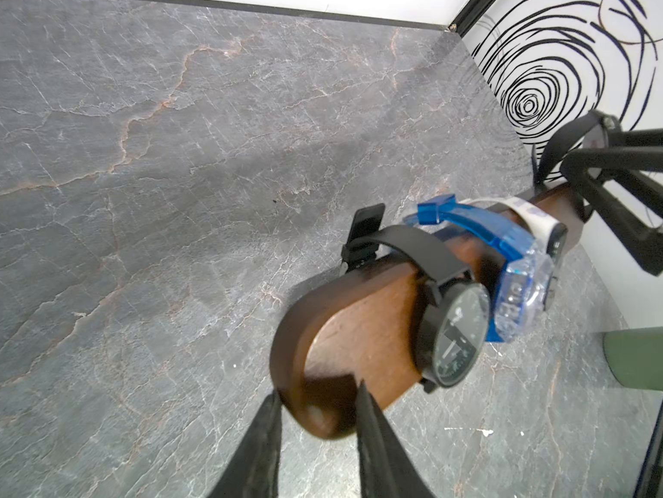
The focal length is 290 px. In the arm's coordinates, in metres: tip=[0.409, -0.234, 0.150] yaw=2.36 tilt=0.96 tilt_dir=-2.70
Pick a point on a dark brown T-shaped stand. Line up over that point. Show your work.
Dark brown T-shaped stand: pixel (344, 335)
Spot straight below the gripper: (318, 405)
Error right in the image ≈ 0.001 m
Error up in the image ≈ 0.020 m
Image right, in the arm's axes = (cos(yaw), sin(yaw)) = (cos(2.36), sin(2.36)) = (-0.710, 0.704)
Image up, in the arm's axes = (-sin(yaw), cos(yaw)) = (-0.704, -0.710)
Move = error right · image right + error up · image up = 0.001 · (-0.710, 0.704) + 0.020 · (-0.704, -0.710) = (-0.015, -0.013) m
Target = tip + move = (0.409, -0.234) + (-0.015, -0.013) = (0.394, -0.247) m
Length of the move = √((-0.015)² + (-0.013)²) = 0.01985 m
Lined up before moving (within 0.02 m)? 0.01985 < 0.02, so yes
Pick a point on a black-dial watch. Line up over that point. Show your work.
Black-dial watch: pixel (453, 326)
Spot straight below the gripper: (318, 405)
Error right in the image ≈ 0.043 m
Error up in the image ≈ 0.023 m
Image right, in the arm's axes = (cos(yaw), sin(yaw)) = (cos(2.36), sin(2.36)) = (-0.710, 0.704)
Image up, in the arm's axes = (-sin(yaw), cos(yaw)) = (-0.704, -0.710)
Move = error right · image right + error up · image up = 0.043 · (-0.710, 0.704) + 0.023 · (-0.704, -0.710) = (-0.047, 0.014) m
Target = tip + move = (0.409, -0.234) + (-0.047, 0.014) = (0.362, -0.220) m
Length of the move = √((-0.047)² + 0.014²) = 0.049 m
Lined up before moving (within 0.02 m)? 0.049 ≥ 0.02, so no
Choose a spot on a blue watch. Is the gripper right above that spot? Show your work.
Blue watch: pixel (528, 268)
Spot straight below the gripper: (318, 405)
Error right in the image ≈ 0.079 m
Error up in the image ≈ 0.046 m
Image right, in the arm's axes = (cos(yaw), sin(yaw)) = (cos(2.36), sin(2.36)) = (-0.710, 0.704)
Image up, in the arm's axes = (-sin(yaw), cos(yaw)) = (-0.704, -0.710)
Move = error right · image right + error up · image up = 0.079 · (-0.710, 0.704) + 0.046 · (-0.704, -0.710) = (-0.088, 0.023) m
Target = tip + move = (0.409, -0.234) + (-0.088, 0.023) = (0.321, -0.211) m
Length of the move = √((-0.088)² + 0.023²) = 0.091 m
Lined up (within 0.02 m)? 0.091 ≥ 0.02, so no
